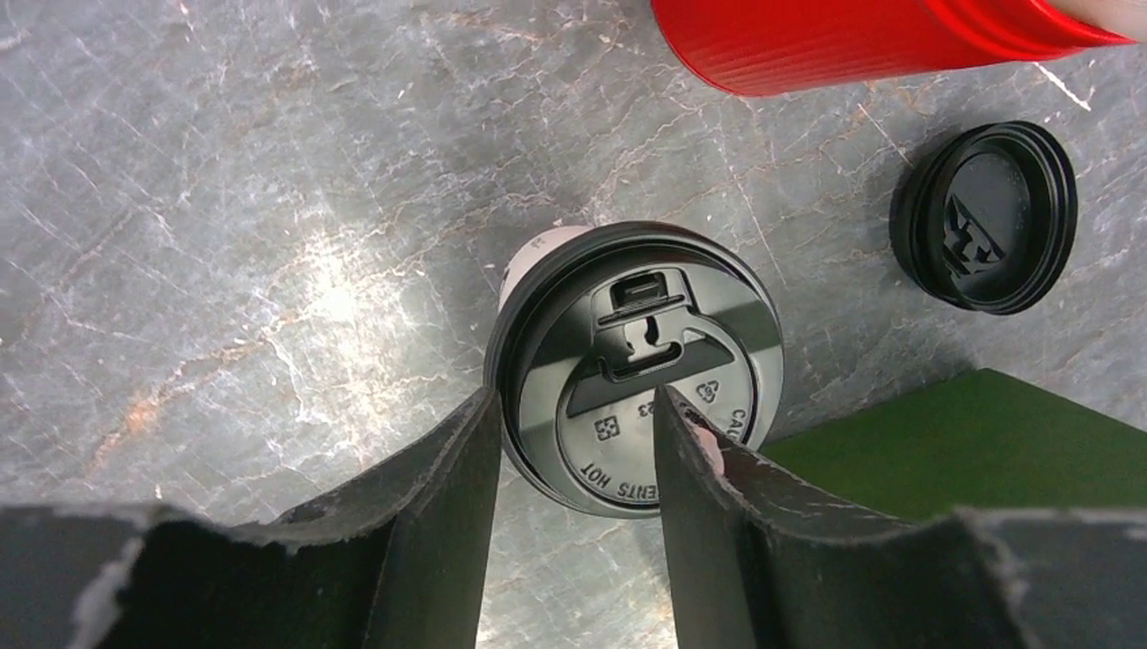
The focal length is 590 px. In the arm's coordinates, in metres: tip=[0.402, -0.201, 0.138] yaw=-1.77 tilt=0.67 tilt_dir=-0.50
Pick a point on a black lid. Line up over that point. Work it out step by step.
Black lid: pixel (985, 206)
Spot straight below the gripper: (571, 393)
Offset right in the image ~ 0.237 m
Offset up in the image ~ 0.041 m
Image right, in the arm's axes = (cos(yaw), sin(yaw)) = (cos(-1.77), sin(-1.77)) = (-0.198, -0.980)
Image up, in the arm's axes = (-sin(yaw), cos(yaw)) = (0.980, -0.198)
Move = offset right * image right + offset up * image up = 0.237 * (-0.198, -0.980) + 0.041 * (0.980, -0.198) = (-0.007, -0.240) m
Target = tip + move = (0.402, -0.201) + (-0.007, -0.240) = (0.395, -0.441) m
Length of the move = sqrt((-0.007)**2 + (-0.240)**2) = 0.240 m
Lined up already (within 0.02 m)? 0.240 >= 0.02, so no
